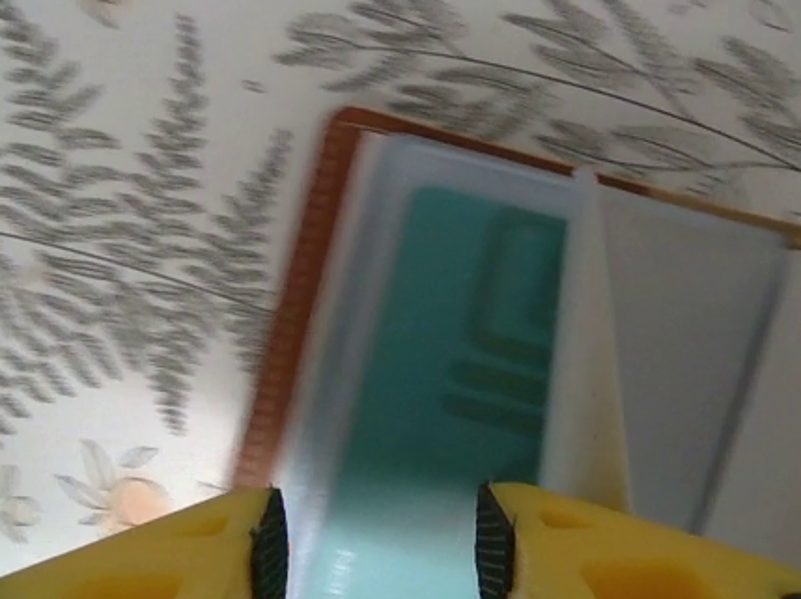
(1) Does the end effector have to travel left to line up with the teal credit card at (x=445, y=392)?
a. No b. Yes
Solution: a
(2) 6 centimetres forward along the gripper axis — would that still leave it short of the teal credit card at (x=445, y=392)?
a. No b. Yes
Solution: a
